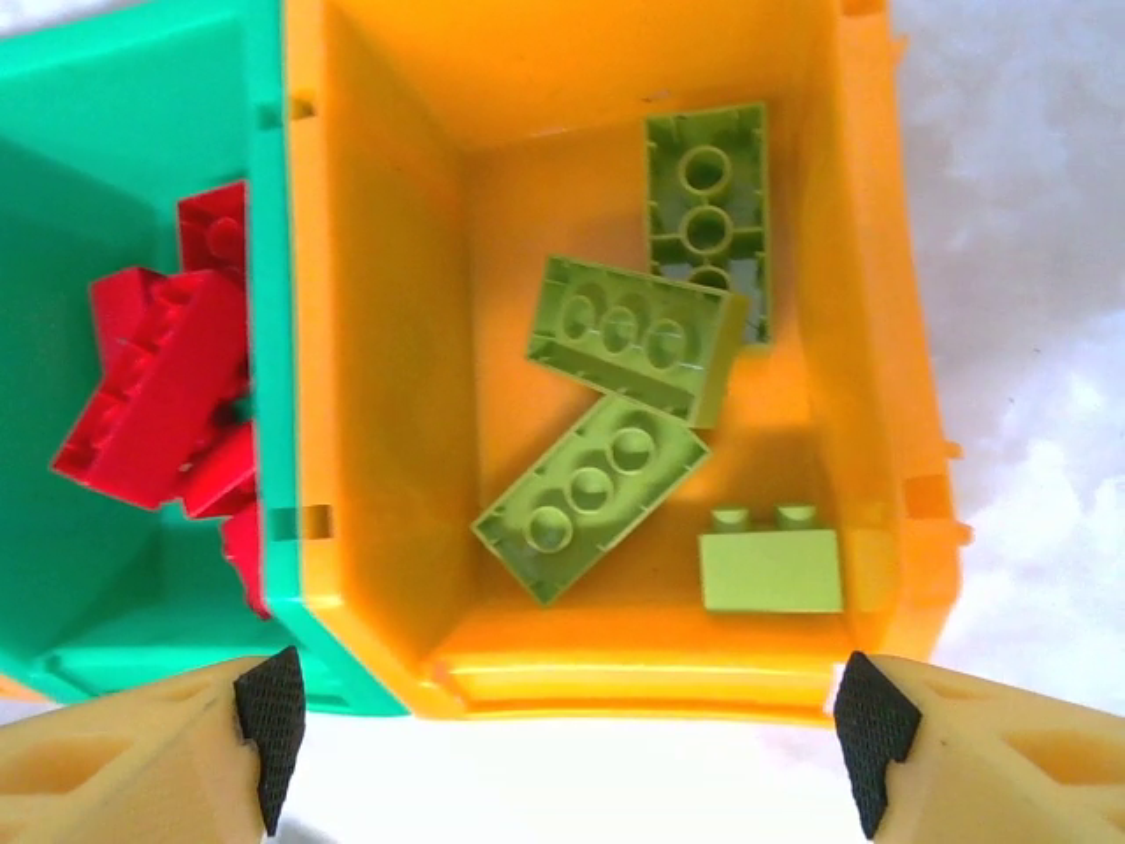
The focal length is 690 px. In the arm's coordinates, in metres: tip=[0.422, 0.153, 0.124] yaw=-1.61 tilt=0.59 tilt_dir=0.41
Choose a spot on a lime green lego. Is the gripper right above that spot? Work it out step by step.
Lime green lego: pixel (654, 341)
Going straight down, the gripper lands at: (670, 580)
Offset right in the image ~ 0.002 m
Offset up in the image ~ 0.063 m
Image right, in the arm's axes = (cos(yaw), sin(yaw)) = (cos(-1.61), sin(-1.61)) = (-0.039, -0.999)
Image up, in the arm's axes = (-sin(yaw), cos(yaw)) = (0.999, -0.039)
Move = offset right * image right + offset up * image up = 0.002 * (-0.039, -0.999) + 0.063 * (0.999, -0.039) = (0.063, -0.004) m
New position = tip + move = (0.422, 0.153) + (0.063, -0.004) = (0.485, 0.149) m
Distance to move = sqrt(0.063**2 + (-0.004)**2) = 0.063 m
Lined up (within 0.02 m)? 0.063 >= 0.02, so no
